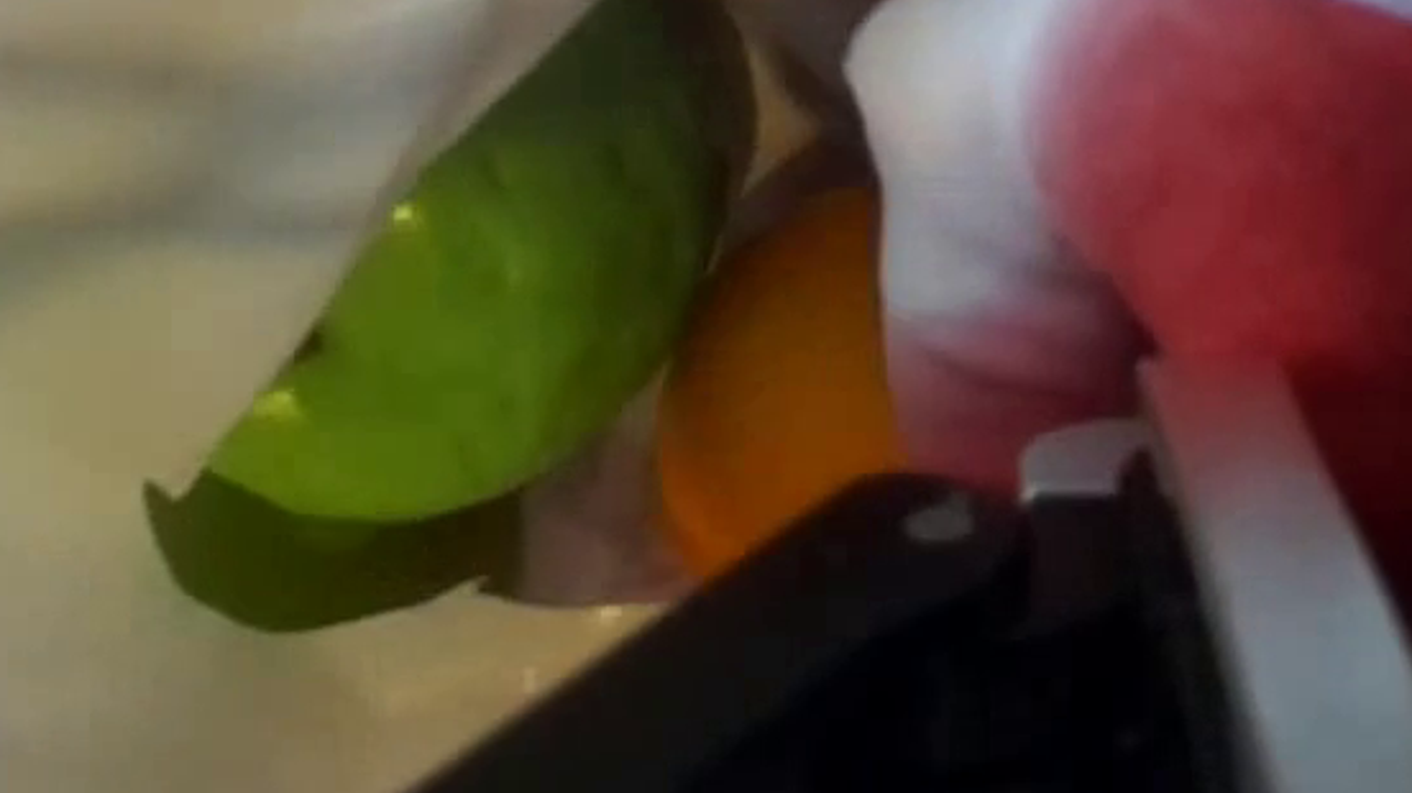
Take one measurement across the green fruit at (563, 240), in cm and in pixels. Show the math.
Real span ≈ 7.4 cm
Opposite edges: (343, 521), (728, 30)
Span in pixels = √((728 - 343)² + (521 - 30)²) = 624 px
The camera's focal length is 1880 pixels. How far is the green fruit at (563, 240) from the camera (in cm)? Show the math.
Distance = focal length × real span / span in pixels = 1880 × 7.4 / 624 = 22.3 cm
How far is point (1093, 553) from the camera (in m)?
0.124
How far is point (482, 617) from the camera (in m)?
0.249
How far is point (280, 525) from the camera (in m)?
0.228
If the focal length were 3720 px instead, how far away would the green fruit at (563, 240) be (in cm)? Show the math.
Distance = focal length × real span / span in pixels = 3720 × 7.4 / 624 = 44.1 cm
